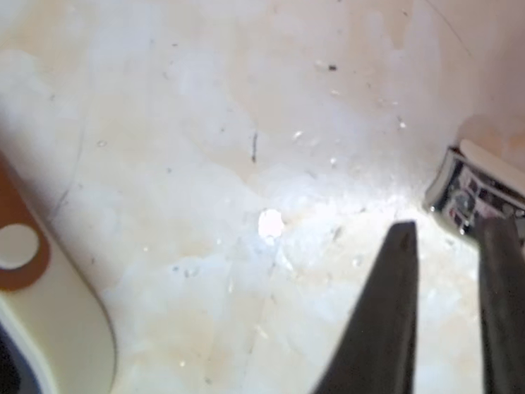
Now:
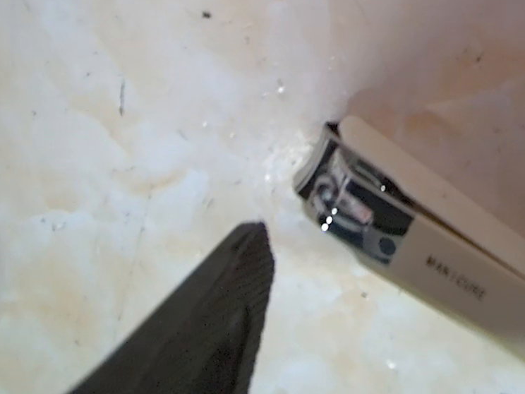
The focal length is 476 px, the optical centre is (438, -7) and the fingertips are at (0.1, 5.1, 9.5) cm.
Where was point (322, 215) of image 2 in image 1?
[461, 220]
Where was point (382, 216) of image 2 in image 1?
[505, 219]
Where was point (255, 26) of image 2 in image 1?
[376, 73]
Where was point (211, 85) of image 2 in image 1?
[337, 127]
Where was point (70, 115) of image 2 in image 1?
[205, 168]
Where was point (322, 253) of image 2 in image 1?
[442, 263]
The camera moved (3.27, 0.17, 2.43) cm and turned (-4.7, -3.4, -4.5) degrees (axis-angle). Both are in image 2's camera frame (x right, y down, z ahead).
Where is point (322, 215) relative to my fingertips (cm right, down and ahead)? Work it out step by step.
Match in image 1: (461, 220)
Lens distortion: small
Corrected for the turn = (461, 220) rotated by (4.7, 3.4, 4.5) degrees = (472, 177)
Shift in x = 472 - 322 = 150 px
Pixels from centre = 472 - 438 = 34 px
Depth = (focal length * move right - pixels from centre * move ahead) / shift = (476 * 3.27 - 34 * 2.43) / 150 = (1556.52 - 82.62) / 150 = 1473.9 / 150 = 9.8 cm
Right of the camera: about -2.4 cm
Down from the camera: about 4.3 cm
From the fingertips = (right, down, depth) - fingertips = (-2.4, 4.3, 9.8) - (0.1, 5.1, 9.5) = (-2.5, -0.8, 0.3) cm
Would the fingertips close on that exact spot? maybe
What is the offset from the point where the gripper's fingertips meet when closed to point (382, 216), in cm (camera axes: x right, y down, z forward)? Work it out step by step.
Match in image 1: (505, 219)
Lens distortion: small
Corrected for the turn = (505, 219) rotated by (4.7, 3.4, 4.5) degrees = (515, 180)
Shift in x = 515 - 382 = 133 px
Pixels from centre = 515 - 438 = 77 px
Depth = (focal length * move right - pixels from centre * move ahead) / shift = (476 * 3.27 - 77 * 2.43) / 133 = (1556.52 - 187.11) / 133 = 1369.41 / 133 = 10.3 cm
Right of the camera: about -1.2 cm
Down from the camera: about 4.5 cm
From the fingertips = (right, down, depth) - fingertips = (-1.2, 4.5, 10.3) - (0.1, 5.1, 9.5) = (-1.3, -0.6, 0.8) cm
Would the fingertips close on that exact spot? maybe
